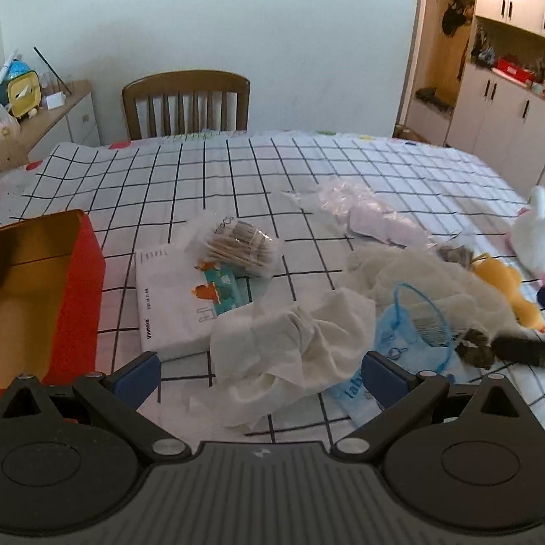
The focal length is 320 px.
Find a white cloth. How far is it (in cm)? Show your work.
Pixel: (298, 348)
Edges: (255, 301), (302, 398)
Apparent size = sqrt((302 - 255)**2 + (398 - 301)**2) = 108 px
Actual size ~ 7.7 cm
Depth = focal length * actual size / apparent size = 320 * 7.7 / 108 = 22.8 cm
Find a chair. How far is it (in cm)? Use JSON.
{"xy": [186, 81], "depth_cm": 88.6}
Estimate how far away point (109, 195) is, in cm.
37.9
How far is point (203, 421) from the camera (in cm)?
19.6
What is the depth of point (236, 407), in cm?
19.4
